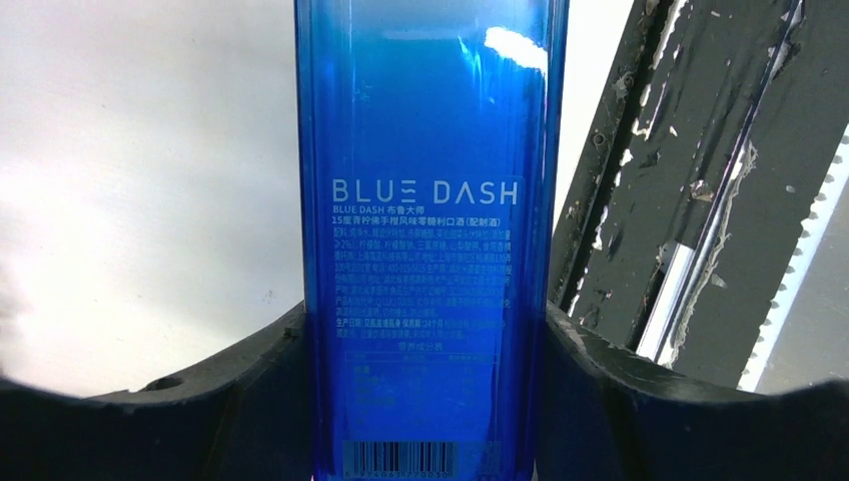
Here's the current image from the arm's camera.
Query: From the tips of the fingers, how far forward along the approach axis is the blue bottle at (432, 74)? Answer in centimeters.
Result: 0.7 centimeters.
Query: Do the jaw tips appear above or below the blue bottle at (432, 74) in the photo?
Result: Below.
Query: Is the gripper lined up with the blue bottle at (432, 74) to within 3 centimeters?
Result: No.
